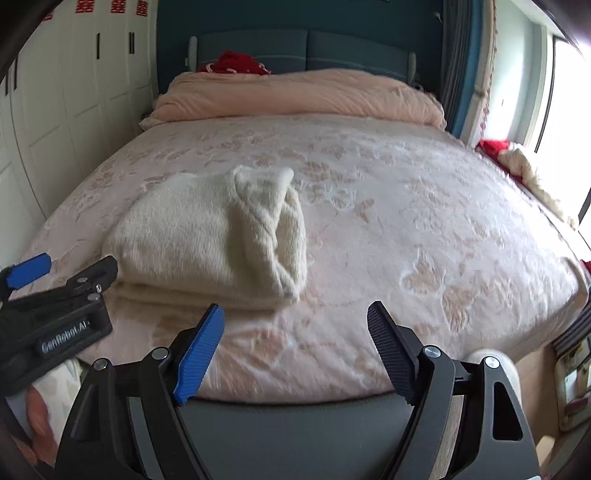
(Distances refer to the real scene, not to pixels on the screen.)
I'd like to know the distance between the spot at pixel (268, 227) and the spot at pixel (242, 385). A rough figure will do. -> about 16 cm
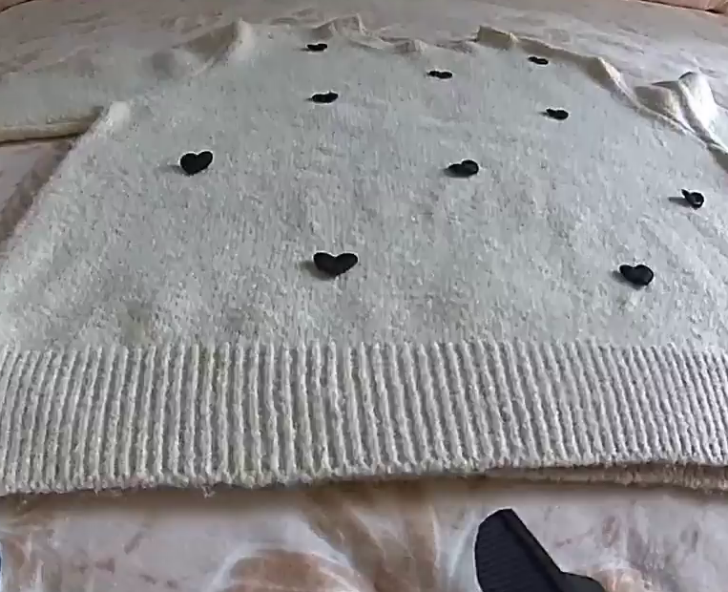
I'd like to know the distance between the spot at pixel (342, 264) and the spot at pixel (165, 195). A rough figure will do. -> about 12 cm
